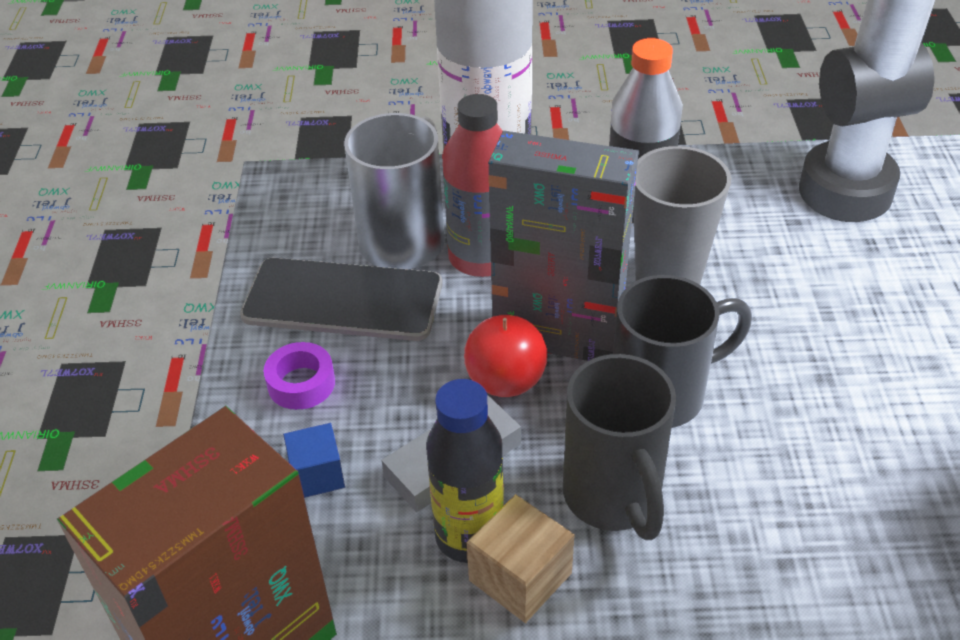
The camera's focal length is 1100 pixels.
The distance separating the cup located at (677, 226) and the bottle located at (463, 466) is roughly 0.268 m.
Comparing the roll of tape with the bottle located at (463, 466), the object at greater depth is the roll of tape.
The width of the bottle located at (463, 466) is 0.045 m.
Side to side, the width of the cube located at (520, 557) is about 0.063 m.
From the image, the width of the roll of tape is estimated at 0.049 m.
From where the picture was taken, the cube located at (520, 557) is about 0.662 m away.
